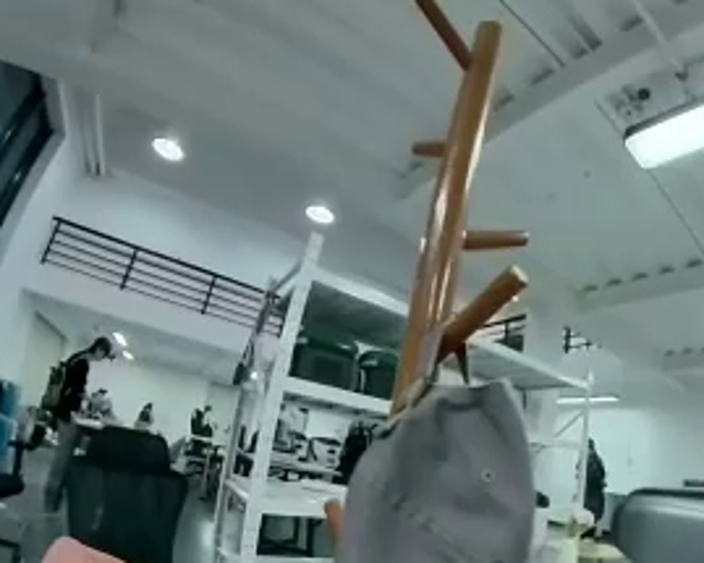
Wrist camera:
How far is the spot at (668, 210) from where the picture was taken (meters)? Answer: 1.86 meters.
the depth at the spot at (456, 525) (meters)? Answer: 0.16 meters.
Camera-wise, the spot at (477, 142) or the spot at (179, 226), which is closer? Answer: The spot at (477, 142).
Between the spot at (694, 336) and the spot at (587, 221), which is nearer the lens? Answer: The spot at (587, 221).
